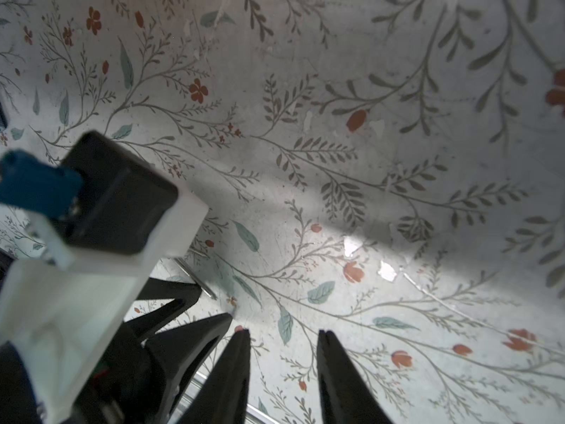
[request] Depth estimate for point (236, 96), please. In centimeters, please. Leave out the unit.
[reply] 14.5
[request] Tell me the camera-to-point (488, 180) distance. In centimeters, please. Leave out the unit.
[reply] 10.5
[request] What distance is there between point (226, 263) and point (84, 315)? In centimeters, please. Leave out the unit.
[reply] 9.8
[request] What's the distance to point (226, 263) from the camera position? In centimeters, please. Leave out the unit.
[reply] 18.3
